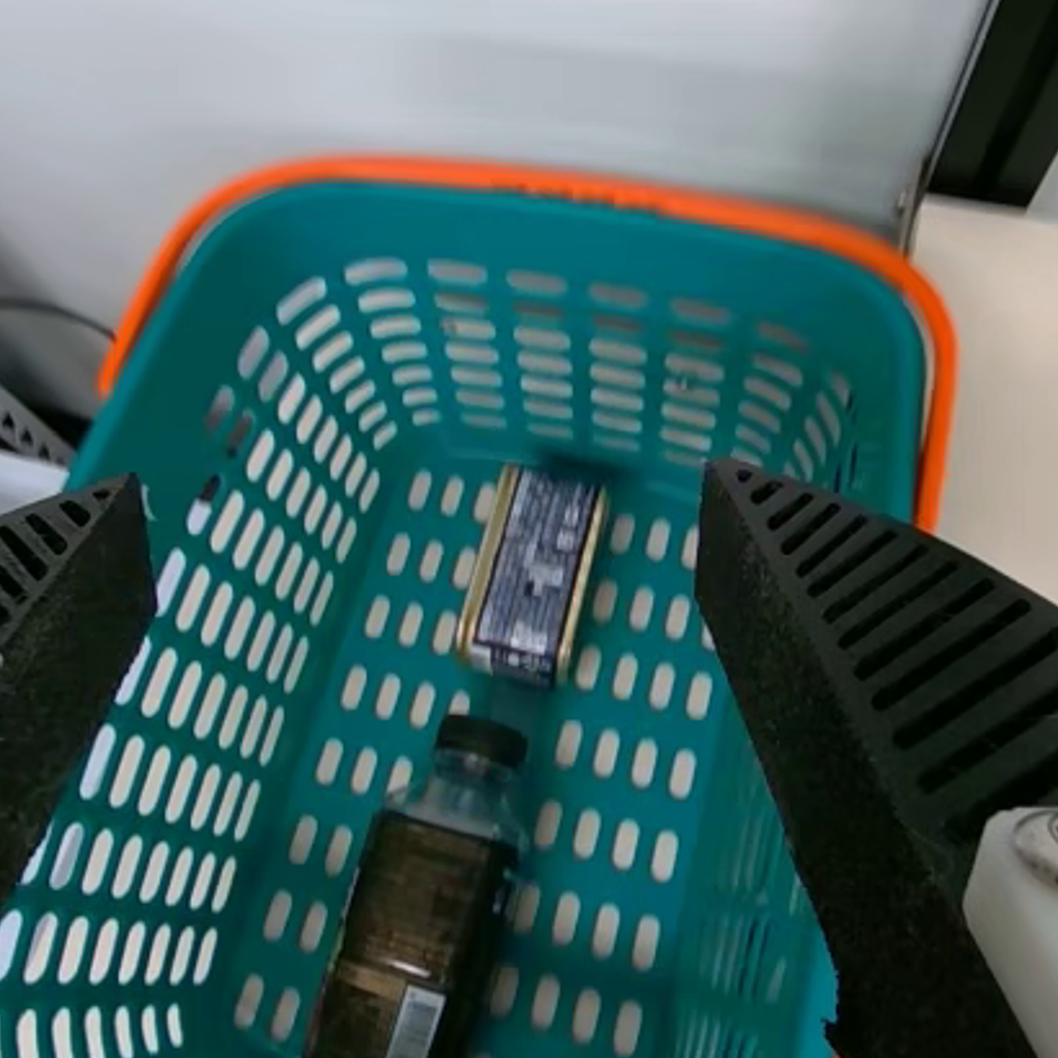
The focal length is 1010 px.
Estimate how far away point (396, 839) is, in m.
0.401
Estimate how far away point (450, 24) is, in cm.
45.4
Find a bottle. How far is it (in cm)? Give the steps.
Location: (409, 963)
Opposite edges: (347, 910), (494, 952)
Size in pixels = sqrt((494 - 347)**2 + (952 - 910)**2) = 153 px
Physical size ~ 6.0 cm
Depth = focal length * physical size / size in pixels = 1010 * 6.0 / 153 = 39.6 cm
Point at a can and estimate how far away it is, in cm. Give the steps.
Location: (535, 571)
Opposite edges: (506, 676), (554, 476)
Size in pixels = sqrt((554 - 506)**2 + (676 - 476)**2) = 206 px
Physical size ~ 9.8 cm
Depth = focal length * physical size / size in pixels = 1010 * 9.8 / 206 = 48.0 cm
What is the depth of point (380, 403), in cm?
51.4
